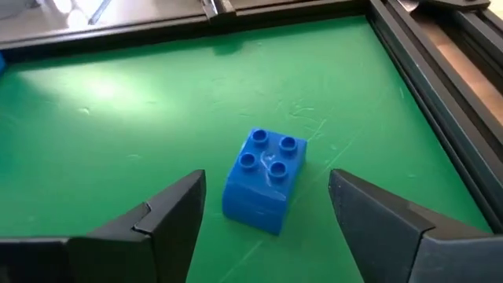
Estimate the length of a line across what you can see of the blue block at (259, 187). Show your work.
True size ≈ 5.1 cm
Endpoints: (247, 224), (277, 133)
Apparent size = √((277 - 247)² + (224 - 133)²) = 96 px
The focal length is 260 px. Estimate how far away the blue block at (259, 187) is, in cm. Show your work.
Distance = focal length × true size / apparent size = 260 × 5.1 / 96 = 13.8 cm
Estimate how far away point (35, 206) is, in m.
0.17
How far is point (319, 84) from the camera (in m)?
0.20
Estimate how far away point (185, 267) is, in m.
0.09
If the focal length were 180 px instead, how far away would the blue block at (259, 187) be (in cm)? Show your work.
Distance = focal length × true size / apparent size = 180 × 5.1 / 96 = 9.6 cm
